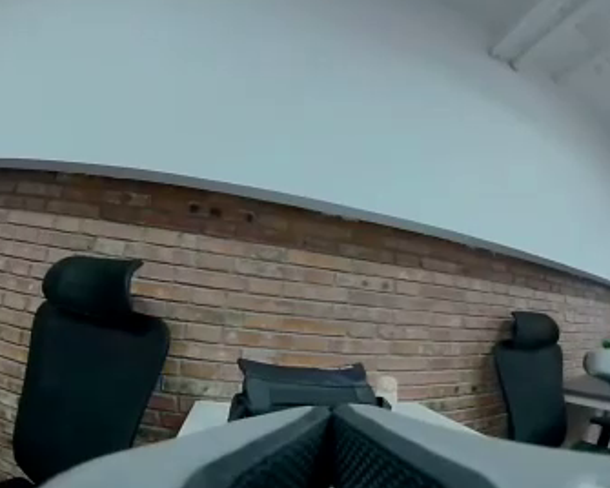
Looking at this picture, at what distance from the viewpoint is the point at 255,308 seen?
0.88 meters

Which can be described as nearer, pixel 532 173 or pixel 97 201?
pixel 97 201

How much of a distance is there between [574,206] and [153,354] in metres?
2.22

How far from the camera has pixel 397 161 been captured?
3.208ft

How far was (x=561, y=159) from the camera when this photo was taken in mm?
1346

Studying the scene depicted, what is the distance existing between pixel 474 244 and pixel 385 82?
796mm

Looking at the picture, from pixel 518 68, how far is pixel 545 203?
3.517 feet

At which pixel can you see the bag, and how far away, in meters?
(306, 386), 0.529 meters

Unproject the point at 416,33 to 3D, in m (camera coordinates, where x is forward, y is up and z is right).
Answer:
(1.232, 1.149, 0.560)

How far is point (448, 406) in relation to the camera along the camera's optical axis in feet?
3.06

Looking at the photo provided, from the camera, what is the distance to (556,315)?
120.3 centimetres

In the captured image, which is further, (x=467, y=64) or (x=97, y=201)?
(x=467, y=64)

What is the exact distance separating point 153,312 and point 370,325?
74.4 centimetres

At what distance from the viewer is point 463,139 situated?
110.4 centimetres

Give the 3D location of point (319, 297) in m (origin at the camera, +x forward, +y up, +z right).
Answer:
(0.936, -0.186, 0.049)

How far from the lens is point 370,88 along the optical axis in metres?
1.04

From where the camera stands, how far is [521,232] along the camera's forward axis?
106.5 centimetres

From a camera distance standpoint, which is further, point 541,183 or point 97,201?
point 541,183
